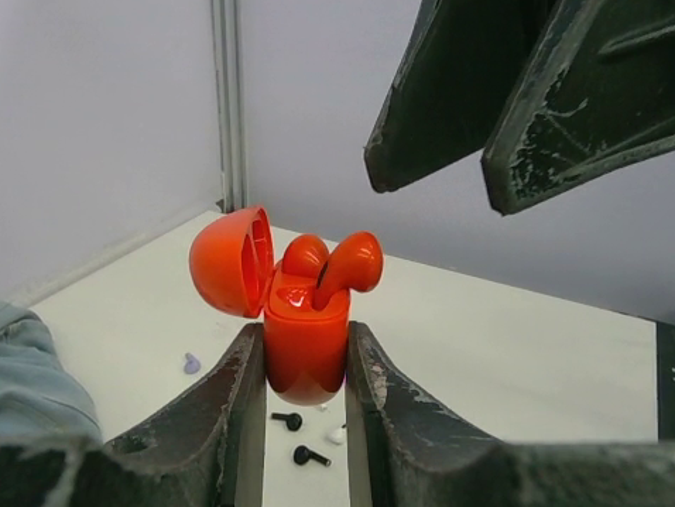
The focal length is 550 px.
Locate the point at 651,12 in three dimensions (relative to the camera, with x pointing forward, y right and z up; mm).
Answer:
(118, 66, 50)

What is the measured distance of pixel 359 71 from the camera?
32.42 inches

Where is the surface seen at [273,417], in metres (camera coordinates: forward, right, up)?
(0.522, -0.062, -0.157)

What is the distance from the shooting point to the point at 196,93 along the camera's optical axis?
87.8cm

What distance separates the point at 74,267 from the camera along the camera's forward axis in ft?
2.403

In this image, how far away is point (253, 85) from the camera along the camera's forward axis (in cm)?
91.3

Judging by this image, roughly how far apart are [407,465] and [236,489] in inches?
1.24

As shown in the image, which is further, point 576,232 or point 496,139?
point 576,232

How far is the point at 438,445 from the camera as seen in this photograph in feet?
0.238

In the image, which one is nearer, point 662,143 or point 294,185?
point 662,143

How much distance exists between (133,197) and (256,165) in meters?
0.243

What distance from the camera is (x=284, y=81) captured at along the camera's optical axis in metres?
0.884

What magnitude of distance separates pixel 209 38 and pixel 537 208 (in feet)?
1.862

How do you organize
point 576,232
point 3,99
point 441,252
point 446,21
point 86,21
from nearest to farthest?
1. point 446,21
2. point 3,99
3. point 86,21
4. point 576,232
5. point 441,252

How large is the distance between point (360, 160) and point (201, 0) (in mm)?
346

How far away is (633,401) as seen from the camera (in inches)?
22.53

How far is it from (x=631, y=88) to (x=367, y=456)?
0.094 metres

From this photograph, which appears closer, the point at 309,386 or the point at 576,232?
the point at 309,386

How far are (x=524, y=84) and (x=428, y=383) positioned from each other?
502mm

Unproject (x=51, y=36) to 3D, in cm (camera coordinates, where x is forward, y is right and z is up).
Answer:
(62.5, -33.2, 25.3)

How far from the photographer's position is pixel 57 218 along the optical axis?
69.1 cm

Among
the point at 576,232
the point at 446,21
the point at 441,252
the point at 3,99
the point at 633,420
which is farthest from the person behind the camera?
the point at 441,252

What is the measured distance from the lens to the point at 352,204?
91.9cm
